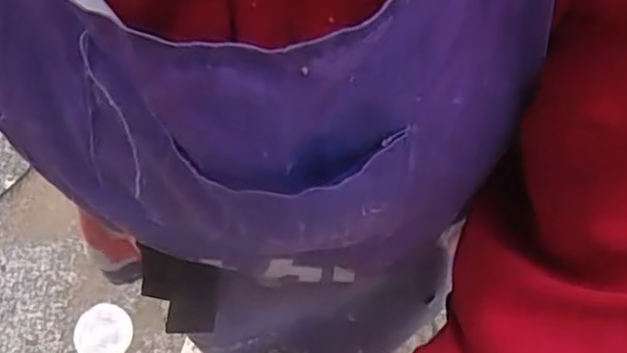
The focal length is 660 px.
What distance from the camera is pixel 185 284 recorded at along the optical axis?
42.4 cm

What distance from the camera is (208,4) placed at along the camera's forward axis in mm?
228

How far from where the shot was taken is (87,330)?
1304mm

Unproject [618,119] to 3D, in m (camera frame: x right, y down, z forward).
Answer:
(0.101, -0.019, 0.229)

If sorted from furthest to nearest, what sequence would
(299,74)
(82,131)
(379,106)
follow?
1. (82,131)
2. (379,106)
3. (299,74)

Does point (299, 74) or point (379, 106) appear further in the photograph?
point (379, 106)

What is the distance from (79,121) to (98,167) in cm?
2.7

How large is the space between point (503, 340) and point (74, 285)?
121.9 centimetres

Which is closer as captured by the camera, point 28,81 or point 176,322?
point 28,81

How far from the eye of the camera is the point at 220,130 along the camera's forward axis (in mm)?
199

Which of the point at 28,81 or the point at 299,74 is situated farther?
the point at 28,81

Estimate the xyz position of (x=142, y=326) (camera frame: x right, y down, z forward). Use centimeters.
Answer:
(-35.0, 30.6, 131.8)

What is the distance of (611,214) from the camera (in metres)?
0.256

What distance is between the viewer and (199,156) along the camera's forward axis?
210 mm

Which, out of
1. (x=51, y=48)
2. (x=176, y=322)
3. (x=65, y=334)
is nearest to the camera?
(x=51, y=48)

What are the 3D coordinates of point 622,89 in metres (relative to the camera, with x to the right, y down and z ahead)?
(0.099, -0.028, 0.220)

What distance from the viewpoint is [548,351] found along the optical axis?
0.289 meters

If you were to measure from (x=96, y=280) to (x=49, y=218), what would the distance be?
18.2cm

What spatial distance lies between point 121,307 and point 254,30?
121.2cm

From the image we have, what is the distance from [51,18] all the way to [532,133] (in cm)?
18.3

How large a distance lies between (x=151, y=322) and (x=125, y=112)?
3.826 ft

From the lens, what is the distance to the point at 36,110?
27.0 cm

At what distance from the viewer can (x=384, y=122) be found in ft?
0.716
